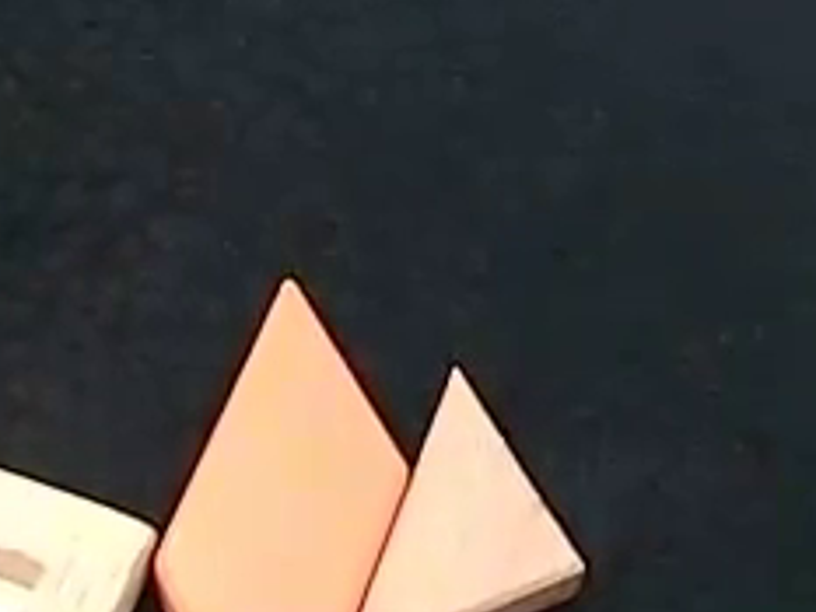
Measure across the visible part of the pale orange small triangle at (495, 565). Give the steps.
Real size ~ 2.2 cm
Opposite edges: (395, 528), (568, 593)
Apparent size = sqrt((568 - 395)**2 + (593 - 528)**2) = 185 px
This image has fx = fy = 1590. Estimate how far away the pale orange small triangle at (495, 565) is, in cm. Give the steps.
Depth = focal length * real size / apparent size = 1590 * 2.2 / 185 = 18.9 cm
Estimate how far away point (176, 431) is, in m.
0.199
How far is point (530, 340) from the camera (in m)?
0.216
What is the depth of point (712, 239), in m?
0.232
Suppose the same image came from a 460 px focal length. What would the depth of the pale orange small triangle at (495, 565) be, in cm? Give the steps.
Depth = focal length * real size / apparent size = 460 * 2.2 / 185 = 5.5 cm
